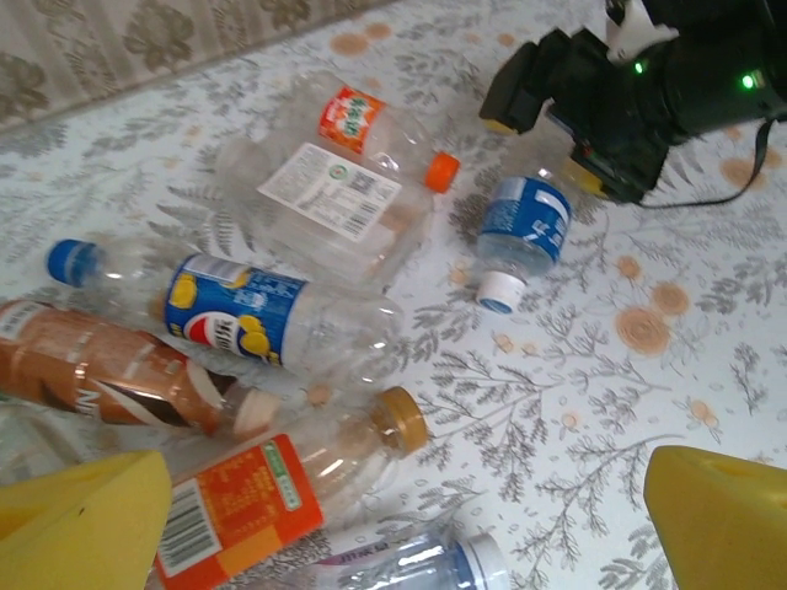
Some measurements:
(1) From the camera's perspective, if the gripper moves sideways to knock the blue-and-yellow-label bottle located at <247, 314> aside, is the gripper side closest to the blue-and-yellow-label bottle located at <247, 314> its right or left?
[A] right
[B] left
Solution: B
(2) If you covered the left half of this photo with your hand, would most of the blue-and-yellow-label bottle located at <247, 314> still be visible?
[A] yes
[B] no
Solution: B
